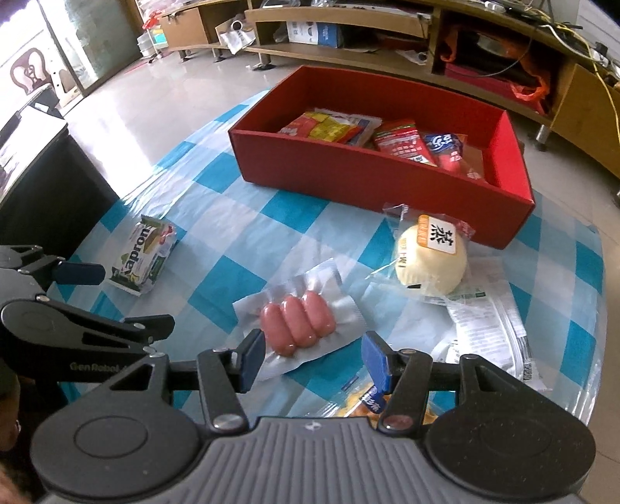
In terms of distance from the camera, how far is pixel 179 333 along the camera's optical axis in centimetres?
22.7

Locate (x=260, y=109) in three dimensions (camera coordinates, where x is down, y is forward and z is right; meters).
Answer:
(-0.166, 0.266, -0.055)

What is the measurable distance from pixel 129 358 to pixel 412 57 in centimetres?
103.4

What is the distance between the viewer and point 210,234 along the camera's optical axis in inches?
10.59

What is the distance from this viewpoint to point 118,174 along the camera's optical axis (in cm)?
81.0

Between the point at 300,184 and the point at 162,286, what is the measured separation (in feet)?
0.539

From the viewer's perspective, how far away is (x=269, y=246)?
25.6cm

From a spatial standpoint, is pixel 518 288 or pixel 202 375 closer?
pixel 202 375

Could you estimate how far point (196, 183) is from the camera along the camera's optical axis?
30.5cm

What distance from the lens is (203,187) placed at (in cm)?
30.2

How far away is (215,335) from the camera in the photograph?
22.4 centimetres

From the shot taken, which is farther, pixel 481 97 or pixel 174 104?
pixel 174 104

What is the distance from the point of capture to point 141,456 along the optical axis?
3.9cm

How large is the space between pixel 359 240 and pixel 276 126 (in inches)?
6.69

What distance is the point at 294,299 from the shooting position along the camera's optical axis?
0.721 feet

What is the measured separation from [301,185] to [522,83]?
2.582ft

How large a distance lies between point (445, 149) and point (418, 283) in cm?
17.8

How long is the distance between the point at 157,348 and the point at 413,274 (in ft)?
0.715

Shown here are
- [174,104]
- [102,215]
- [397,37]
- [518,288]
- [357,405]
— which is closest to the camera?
[357,405]

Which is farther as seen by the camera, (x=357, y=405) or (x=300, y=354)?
(x=300, y=354)

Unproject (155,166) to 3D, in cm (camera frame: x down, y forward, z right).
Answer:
(-14.1, 33.7, -21.6)

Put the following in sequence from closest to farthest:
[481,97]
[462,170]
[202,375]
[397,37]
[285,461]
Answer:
1. [285,461]
2. [202,375]
3. [462,170]
4. [481,97]
5. [397,37]

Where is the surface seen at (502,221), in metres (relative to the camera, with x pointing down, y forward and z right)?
(-0.040, 0.206, 0.162)
